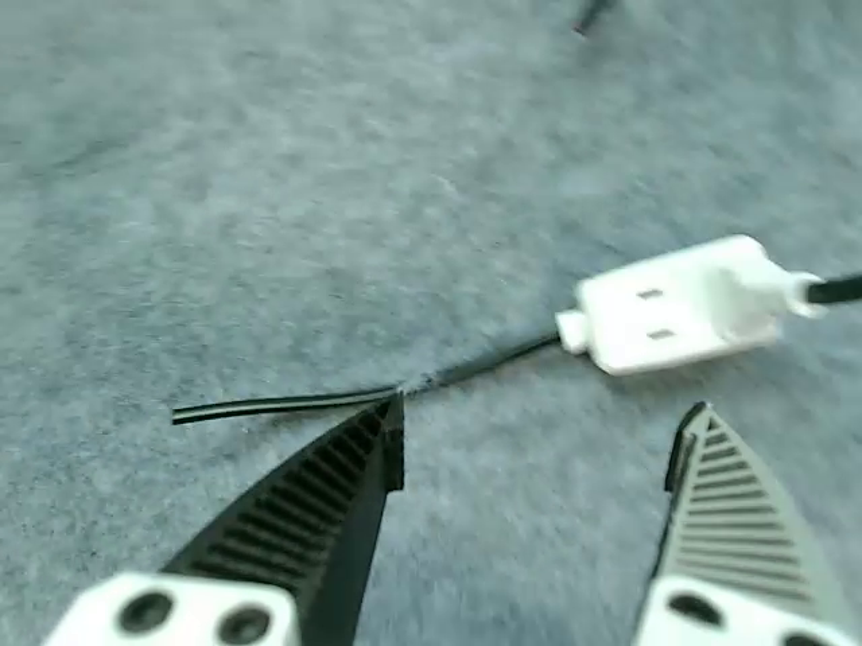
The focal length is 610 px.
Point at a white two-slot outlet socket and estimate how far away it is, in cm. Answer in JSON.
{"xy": [670, 307], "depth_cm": 16.9}
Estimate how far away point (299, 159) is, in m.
0.196
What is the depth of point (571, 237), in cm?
18.7
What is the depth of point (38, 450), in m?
0.220
